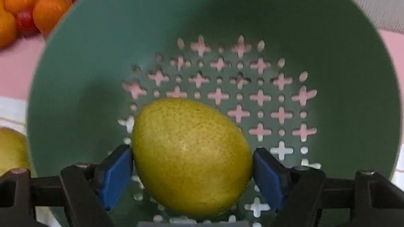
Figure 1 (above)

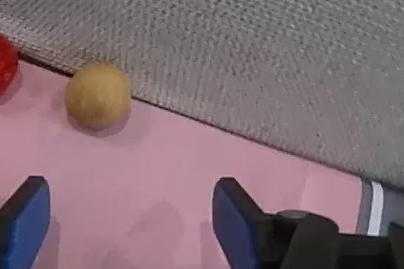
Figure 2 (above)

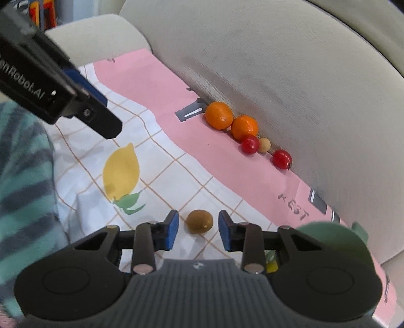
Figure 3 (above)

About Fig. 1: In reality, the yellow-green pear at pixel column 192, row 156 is 5.4 centimetres wide.
